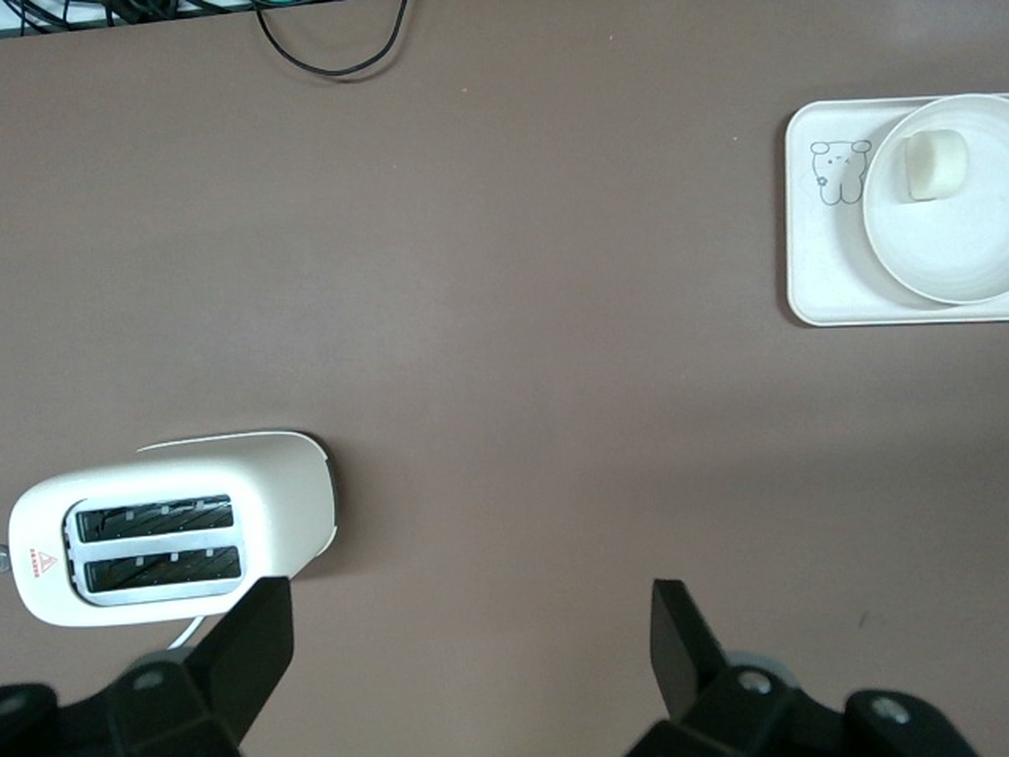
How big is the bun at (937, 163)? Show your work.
Physical size ≈ 6.4 cm
Edge pixels: (937, 130), (937, 199)
Size in the image = 199 - 130 = 69 px
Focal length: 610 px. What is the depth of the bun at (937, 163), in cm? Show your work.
Distance = focal length × physical size / size in the image = 610 × 6.4 / 69 = 56.6 cm
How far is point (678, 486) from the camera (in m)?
0.629
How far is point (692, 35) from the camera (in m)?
0.608
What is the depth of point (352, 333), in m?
0.632
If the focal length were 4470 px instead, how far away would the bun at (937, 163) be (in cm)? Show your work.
Distance = focal length × physical size / size in the image = 4470 × 6.4 / 69 = 414.6 cm
